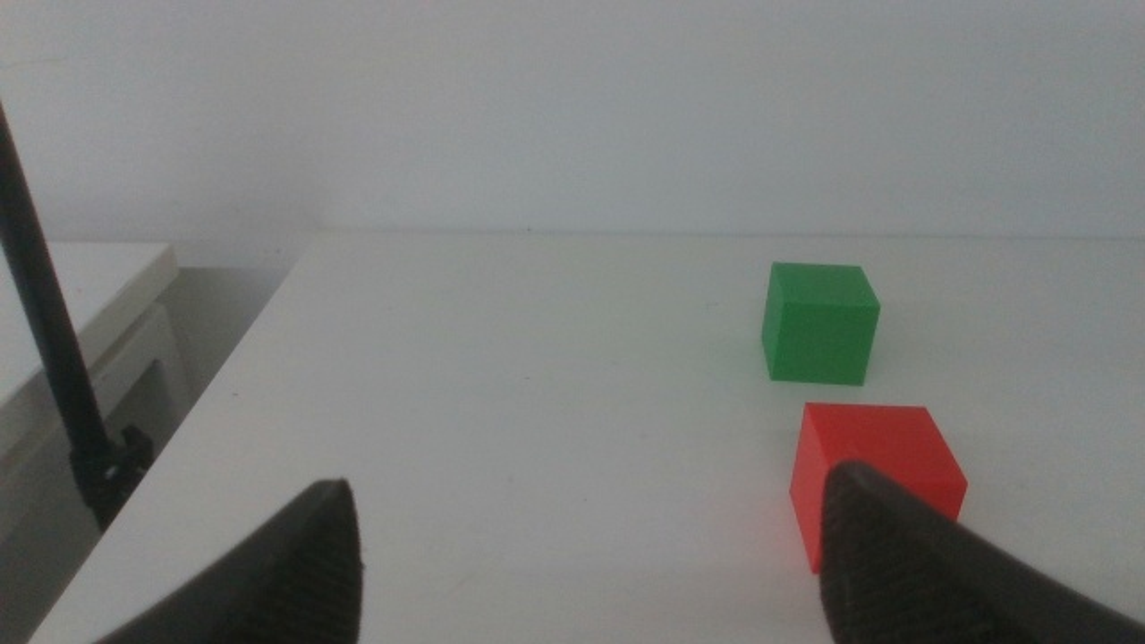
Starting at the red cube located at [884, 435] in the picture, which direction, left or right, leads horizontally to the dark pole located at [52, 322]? left
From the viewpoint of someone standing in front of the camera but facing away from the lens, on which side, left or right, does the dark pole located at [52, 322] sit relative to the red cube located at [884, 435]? left
